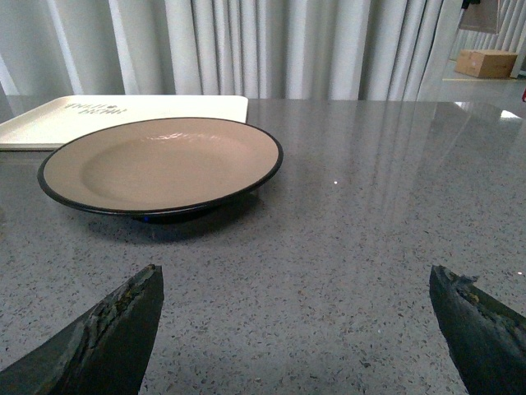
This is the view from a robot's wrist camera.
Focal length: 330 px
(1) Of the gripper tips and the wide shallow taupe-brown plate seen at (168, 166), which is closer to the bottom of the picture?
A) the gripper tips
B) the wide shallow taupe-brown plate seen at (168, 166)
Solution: A)
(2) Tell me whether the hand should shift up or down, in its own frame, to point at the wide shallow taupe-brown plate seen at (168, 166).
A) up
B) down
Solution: B)
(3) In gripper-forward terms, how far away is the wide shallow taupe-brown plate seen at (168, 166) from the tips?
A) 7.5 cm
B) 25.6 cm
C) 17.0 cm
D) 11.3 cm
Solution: B)
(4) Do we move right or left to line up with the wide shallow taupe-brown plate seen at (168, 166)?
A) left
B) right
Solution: A)
